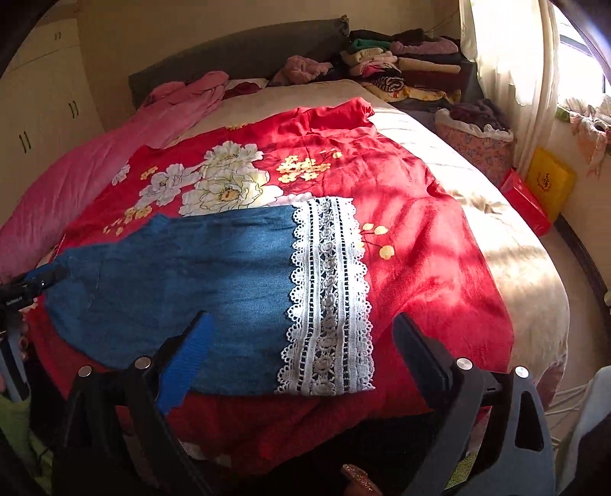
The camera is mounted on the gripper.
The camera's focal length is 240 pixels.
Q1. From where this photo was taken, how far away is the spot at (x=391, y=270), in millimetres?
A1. Roughly 215 millimetres.

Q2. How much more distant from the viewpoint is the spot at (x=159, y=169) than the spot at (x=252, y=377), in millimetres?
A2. Roughly 294 millimetres.

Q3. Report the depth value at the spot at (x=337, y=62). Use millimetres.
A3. Roughly 1419 millimetres.

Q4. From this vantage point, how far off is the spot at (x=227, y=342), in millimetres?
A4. Roughly 185 millimetres.

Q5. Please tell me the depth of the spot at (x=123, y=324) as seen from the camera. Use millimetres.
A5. Roughly 207 millimetres.

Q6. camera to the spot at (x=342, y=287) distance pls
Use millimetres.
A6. Roughly 193 millimetres.

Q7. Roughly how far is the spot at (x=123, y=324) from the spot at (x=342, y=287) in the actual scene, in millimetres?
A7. Roughly 252 millimetres.

